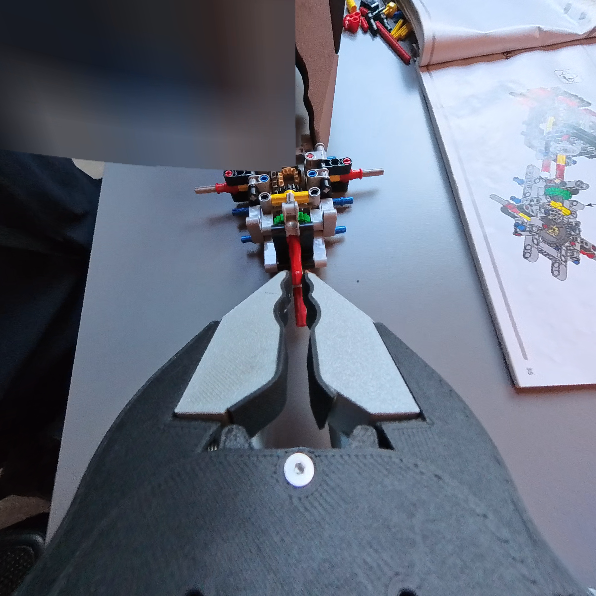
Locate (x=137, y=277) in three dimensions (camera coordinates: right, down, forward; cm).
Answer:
(-12.0, -1.6, 18.7)

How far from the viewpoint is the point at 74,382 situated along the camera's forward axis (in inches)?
6.54

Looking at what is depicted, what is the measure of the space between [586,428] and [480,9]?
12.77 inches

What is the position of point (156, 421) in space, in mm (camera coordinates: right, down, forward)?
(-35, 31, 62)

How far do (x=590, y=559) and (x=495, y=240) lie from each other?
0.526 feet

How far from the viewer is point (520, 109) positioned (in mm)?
188

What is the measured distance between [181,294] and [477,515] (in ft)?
0.595

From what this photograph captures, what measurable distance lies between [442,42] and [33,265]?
0.376 meters

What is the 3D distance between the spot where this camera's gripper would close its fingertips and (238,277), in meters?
0.048

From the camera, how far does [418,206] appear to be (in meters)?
0.178

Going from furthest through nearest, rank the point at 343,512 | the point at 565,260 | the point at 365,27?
the point at 365,27 > the point at 565,260 > the point at 343,512

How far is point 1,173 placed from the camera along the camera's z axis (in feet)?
0.604

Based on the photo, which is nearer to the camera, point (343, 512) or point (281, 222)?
point (343, 512)

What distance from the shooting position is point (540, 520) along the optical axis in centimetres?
11.7

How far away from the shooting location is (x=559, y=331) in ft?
0.456

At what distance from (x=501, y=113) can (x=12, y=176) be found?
0.375 metres

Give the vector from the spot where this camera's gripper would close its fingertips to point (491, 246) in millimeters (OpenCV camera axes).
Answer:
(123, -19, 6)

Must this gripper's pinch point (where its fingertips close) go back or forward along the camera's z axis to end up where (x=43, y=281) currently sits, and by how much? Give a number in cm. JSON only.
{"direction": "forward", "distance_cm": 5.6}

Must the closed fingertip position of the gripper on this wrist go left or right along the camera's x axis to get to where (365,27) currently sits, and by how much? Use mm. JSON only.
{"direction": "right", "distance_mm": 66}

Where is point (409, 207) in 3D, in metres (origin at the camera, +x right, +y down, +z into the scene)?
(0.080, -0.065, 0.179)

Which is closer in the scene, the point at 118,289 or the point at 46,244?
the point at 118,289

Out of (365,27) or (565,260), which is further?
(365,27)

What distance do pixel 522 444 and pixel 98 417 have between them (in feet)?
0.792

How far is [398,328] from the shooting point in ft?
0.501

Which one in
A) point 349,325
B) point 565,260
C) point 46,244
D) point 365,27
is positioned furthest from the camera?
point 365,27

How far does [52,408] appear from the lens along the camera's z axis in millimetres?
237

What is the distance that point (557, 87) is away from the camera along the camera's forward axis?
0.624ft
